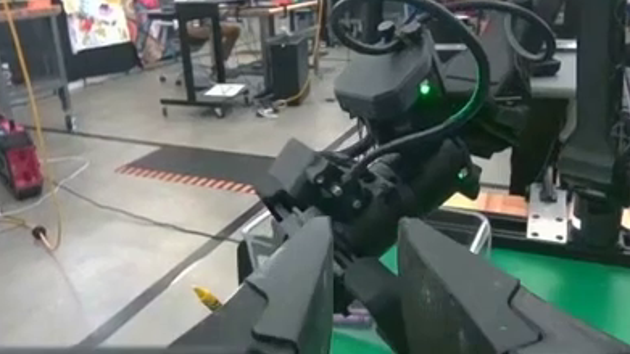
How far back from the lens is pixel (382, 285)? (Unit: centimetres) Use a full sentence.
Answer:
Looking through the camera, pixel (382, 285) is about 32.0 cm away.
Are the camera and pixel (282, 118) separated by more than 170 cm? Yes or no?
Answer:
Yes
Tell me the distance from the viewpoint to pixel (616, 317). (Unit: centimetres) Use a full sentence.
Answer:
The distance from the camera to pixel (616, 317) is 55.8 cm.
